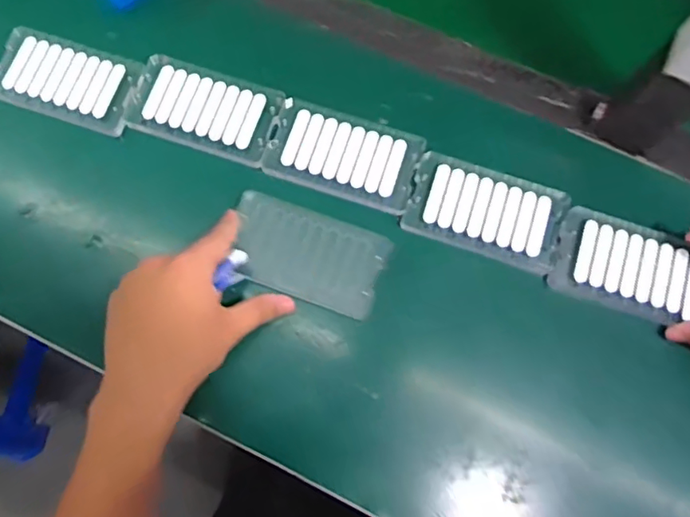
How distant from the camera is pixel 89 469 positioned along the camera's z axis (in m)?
0.337

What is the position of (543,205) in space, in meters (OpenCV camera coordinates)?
(0.158, -0.043, 0.458)

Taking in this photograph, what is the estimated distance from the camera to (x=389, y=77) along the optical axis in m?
0.489

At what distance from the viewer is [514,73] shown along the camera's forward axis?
0.496 m

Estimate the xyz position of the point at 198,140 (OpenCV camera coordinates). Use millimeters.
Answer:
(-122, -98, 453)

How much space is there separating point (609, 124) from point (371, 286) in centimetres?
23.1

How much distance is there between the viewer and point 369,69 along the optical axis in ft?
1.607

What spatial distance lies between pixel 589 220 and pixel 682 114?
9.6cm

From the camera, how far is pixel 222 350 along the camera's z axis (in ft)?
1.227

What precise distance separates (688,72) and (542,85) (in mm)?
123

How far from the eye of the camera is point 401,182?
45.4 centimetres

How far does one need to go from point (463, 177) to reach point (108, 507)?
0.349m

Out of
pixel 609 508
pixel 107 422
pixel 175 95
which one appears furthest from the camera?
pixel 175 95

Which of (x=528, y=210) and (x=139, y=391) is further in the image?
(x=528, y=210)

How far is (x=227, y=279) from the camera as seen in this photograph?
390 millimetres

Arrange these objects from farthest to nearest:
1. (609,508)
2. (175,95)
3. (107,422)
(175,95) > (609,508) > (107,422)

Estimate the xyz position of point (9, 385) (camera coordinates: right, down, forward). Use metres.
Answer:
(-0.607, 0.231, 0.966)

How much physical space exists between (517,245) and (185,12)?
0.352 metres

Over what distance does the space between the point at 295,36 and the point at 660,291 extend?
14.40 inches

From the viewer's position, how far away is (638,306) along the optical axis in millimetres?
445

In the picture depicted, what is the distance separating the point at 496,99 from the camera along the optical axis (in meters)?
0.489

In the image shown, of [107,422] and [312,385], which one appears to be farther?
[312,385]
